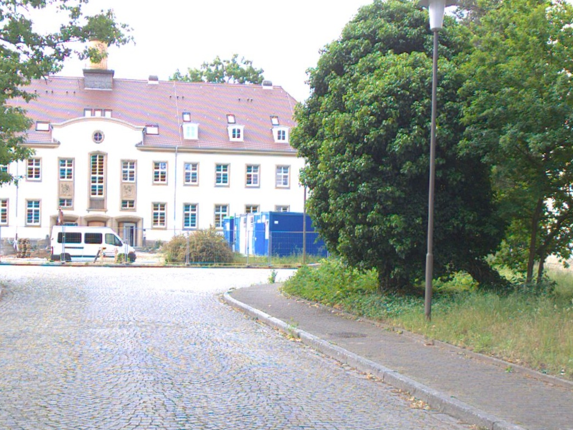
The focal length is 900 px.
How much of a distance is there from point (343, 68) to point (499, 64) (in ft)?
12.2

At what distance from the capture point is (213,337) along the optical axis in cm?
1474

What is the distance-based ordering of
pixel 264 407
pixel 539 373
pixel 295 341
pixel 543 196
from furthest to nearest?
pixel 543 196, pixel 295 341, pixel 539 373, pixel 264 407

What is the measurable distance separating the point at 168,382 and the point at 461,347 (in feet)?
17.2

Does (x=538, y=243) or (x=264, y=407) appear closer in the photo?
(x=264, y=407)

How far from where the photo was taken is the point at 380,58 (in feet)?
65.6

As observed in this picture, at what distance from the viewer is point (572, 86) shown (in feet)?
59.0

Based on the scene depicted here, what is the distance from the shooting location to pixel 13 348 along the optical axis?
43.2 feet

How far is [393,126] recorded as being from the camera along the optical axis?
18.2 m

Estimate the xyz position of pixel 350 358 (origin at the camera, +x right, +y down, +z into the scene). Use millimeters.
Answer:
(905, 1928, 12725)

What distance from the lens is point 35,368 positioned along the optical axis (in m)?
11.0

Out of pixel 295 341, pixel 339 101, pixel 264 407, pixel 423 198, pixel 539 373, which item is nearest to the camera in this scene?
pixel 264 407

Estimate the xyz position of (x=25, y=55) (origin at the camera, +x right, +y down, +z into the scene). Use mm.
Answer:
(-8792, -5133, 29899)

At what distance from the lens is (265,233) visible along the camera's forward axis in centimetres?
5627

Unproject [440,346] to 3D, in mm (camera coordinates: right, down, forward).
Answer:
(2339, 1922, 13833)

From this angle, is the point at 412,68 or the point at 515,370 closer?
the point at 515,370

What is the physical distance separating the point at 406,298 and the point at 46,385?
36.0 feet

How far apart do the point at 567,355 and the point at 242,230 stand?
5227cm

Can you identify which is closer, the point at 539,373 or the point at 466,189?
the point at 539,373

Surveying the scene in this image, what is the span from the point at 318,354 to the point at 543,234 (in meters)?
9.59

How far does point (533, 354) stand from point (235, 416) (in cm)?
527

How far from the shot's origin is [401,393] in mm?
10344

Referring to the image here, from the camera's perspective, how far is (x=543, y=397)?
9602mm
